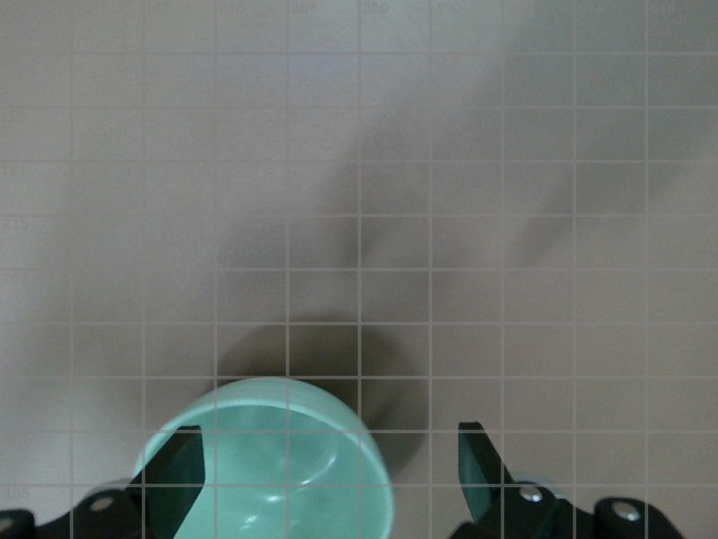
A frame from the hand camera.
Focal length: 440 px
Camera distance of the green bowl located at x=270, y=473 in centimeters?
24.7 cm
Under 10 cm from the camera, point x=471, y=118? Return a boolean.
false
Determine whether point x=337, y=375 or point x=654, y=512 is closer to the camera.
point x=654, y=512
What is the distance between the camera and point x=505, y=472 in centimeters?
11.6 cm
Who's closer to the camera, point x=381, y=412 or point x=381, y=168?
point x=381, y=168
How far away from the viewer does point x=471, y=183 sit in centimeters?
22.0 cm
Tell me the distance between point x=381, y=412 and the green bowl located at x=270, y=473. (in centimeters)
7.3 cm
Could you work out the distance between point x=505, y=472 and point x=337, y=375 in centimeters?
15.1 cm
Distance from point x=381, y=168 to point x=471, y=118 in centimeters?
5.0 cm
